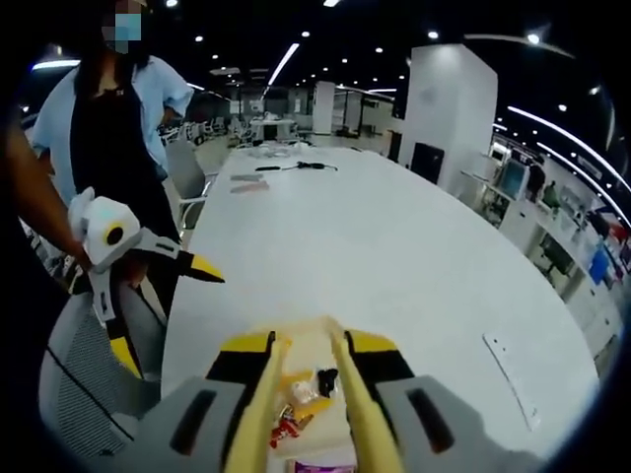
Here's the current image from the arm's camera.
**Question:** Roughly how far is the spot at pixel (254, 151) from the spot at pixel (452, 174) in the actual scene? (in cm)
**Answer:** 243.9 cm

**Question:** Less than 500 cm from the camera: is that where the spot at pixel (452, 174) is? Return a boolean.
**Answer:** True

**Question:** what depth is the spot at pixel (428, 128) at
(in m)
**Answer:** 2.222 m

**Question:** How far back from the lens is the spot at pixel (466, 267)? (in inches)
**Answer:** 17.9 in

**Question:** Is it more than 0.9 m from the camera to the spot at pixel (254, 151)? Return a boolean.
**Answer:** True

